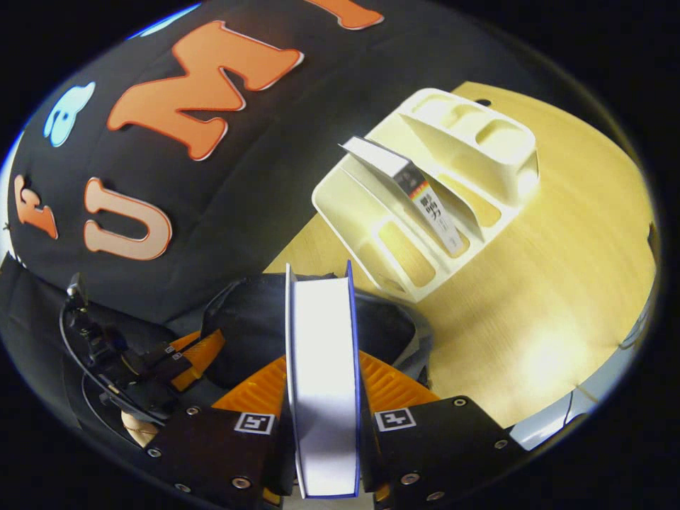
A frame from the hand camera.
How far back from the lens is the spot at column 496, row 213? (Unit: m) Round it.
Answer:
0.34 m
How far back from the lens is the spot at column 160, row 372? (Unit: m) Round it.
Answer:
0.20 m
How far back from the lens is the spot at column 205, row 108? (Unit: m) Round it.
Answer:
0.29 m
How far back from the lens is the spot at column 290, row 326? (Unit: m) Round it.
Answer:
0.12 m
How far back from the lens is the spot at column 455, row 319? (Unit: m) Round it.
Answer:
0.33 m
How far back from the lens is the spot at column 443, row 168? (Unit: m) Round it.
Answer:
0.42 m
